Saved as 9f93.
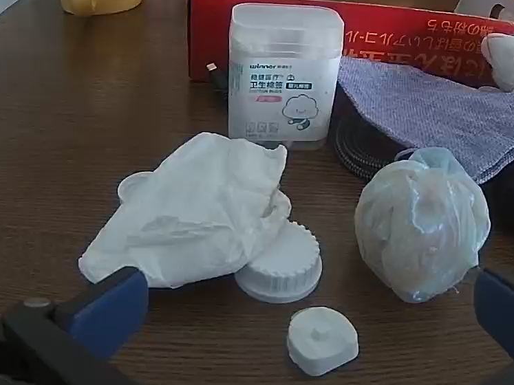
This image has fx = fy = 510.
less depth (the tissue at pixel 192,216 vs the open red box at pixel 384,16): tissue
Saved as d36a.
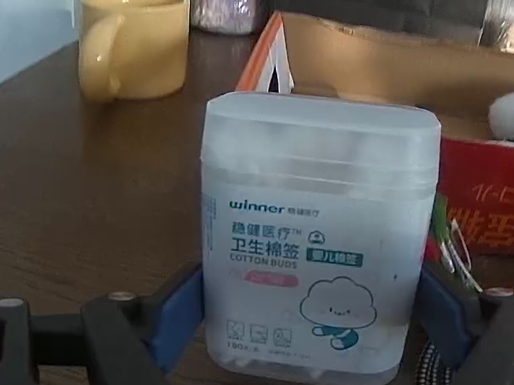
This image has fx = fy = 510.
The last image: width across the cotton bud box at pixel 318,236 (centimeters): 5.3
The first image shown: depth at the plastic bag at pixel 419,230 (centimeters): 20.4
